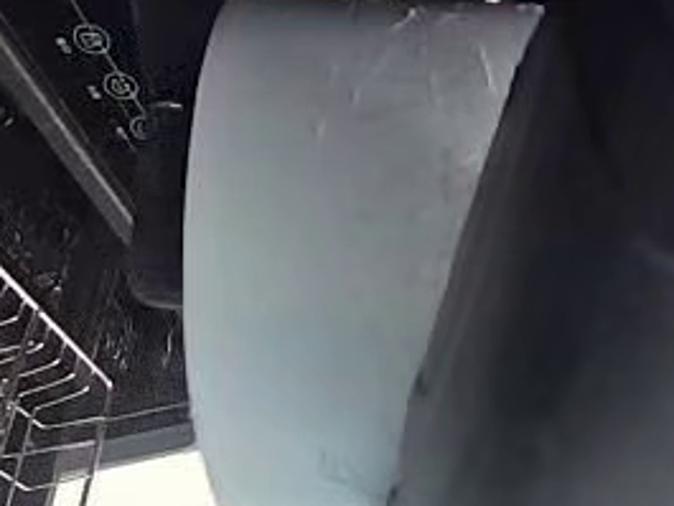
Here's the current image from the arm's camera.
Point x=453, y=219 is how far from the camera in mm?
It's about 86 mm away.
Tell me how far into the scene point x=456, y=443 sits, measured from the camera. In mm, please.
Around 66 mm.
Is point x=357, y=316 more than 180 mm from where the picture was taken? (Y/N)
N
What depth would a depth sensor at the camera report for point x=69, y=375 in mm?
Point x=69, y=375 sits about 557 mm away.
Tell me the distance from the viewpoint to point x=509, y=120. In mm, please.
It's roughly 60 mm from the lens.
